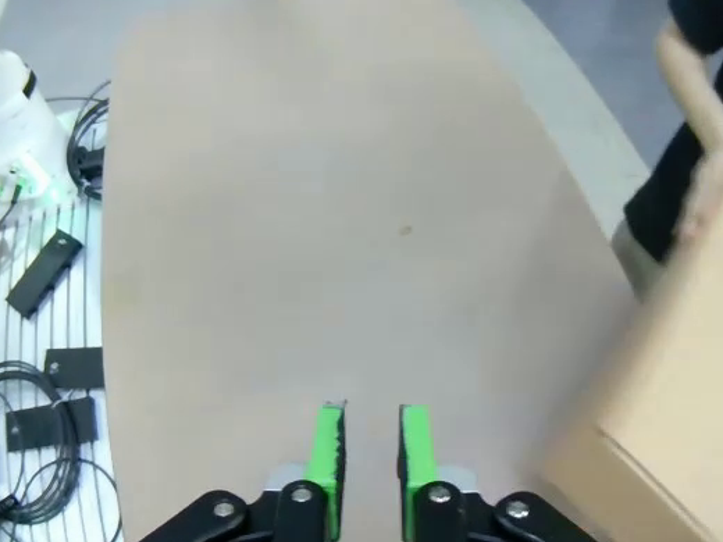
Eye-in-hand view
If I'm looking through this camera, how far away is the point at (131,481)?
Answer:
About 0.429 metres.
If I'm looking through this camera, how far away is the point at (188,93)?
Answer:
About 0.676 metres.
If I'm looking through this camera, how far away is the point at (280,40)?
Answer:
About 0.733 metres.
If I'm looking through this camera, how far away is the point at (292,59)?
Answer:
About 0.710 metres.
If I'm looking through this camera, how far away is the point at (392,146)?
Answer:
About 0.626 metres.
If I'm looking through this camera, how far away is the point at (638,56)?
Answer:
About 2.187 metres.
